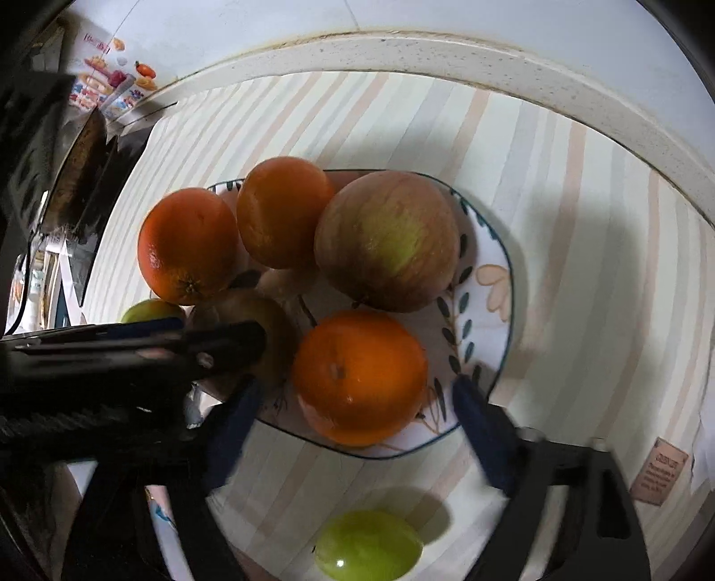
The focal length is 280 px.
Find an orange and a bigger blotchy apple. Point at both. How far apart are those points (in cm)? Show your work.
Orange: at (360, 376), depth ~ 10.2 cm
Bigger blotchy apple: at (385, 240), depth ~ 9.6 cm
Gap in the image plane ~ 5.1 cm
Depth gap = 10.2 - 9.6 = 0.6 cm
Total distance = sqrt(gap in the image plane**2 + depth gap**2) = sqrt(5.1**2 + 0.6**2) = 5.1 cm
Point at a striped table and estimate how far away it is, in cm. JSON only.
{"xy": [581, 223], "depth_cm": 12.6}
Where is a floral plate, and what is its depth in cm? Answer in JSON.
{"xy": [492, 276], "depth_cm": 12.1}
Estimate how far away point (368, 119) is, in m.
0.19
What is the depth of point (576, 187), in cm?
12.9
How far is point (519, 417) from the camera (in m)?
0.13
